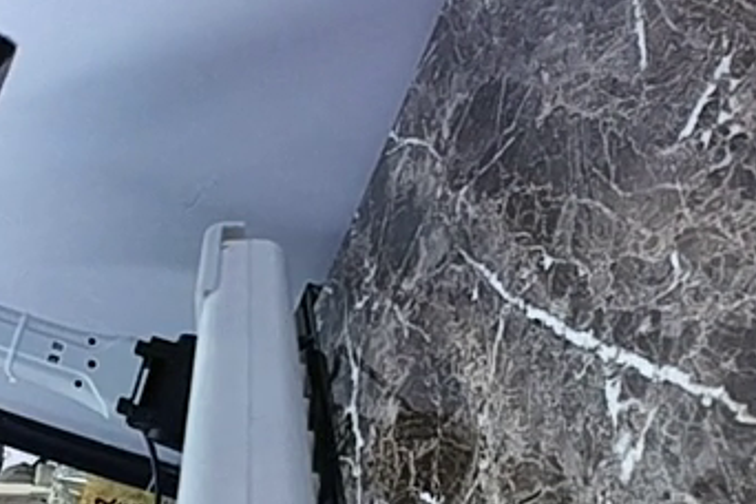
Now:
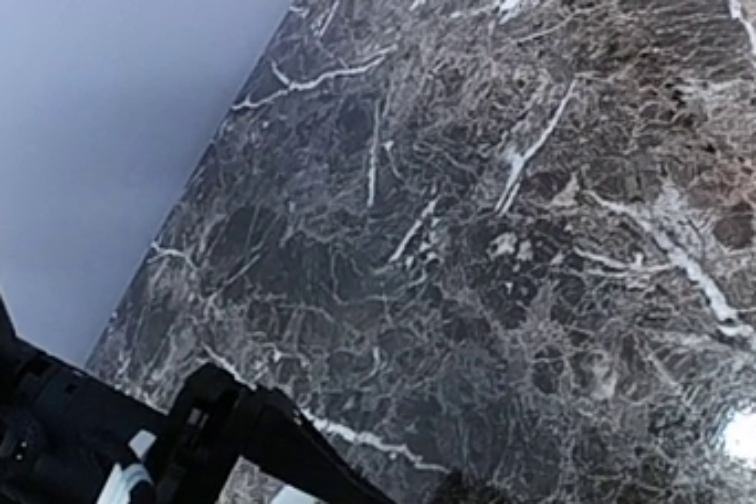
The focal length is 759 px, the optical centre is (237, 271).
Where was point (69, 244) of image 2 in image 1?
[299, 143]
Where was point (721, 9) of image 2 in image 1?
out of view
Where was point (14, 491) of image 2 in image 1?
moved
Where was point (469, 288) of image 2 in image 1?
out of view
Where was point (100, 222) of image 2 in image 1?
[330, 115]
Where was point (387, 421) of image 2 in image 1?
[697, 352]
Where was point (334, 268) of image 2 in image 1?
[609, 150]
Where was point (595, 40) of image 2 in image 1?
out of view
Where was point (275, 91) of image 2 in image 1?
out of view
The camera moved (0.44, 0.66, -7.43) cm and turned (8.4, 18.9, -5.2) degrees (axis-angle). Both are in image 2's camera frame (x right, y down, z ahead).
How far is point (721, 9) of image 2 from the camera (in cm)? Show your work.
Same point in image 1: out of view, so can't triangulate
Depth by eye ≈ 24.3 cm
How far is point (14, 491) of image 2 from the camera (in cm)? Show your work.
Same point in image 1: it moved, so can't triangulate
Depth by eye ≈ 26.0 cm
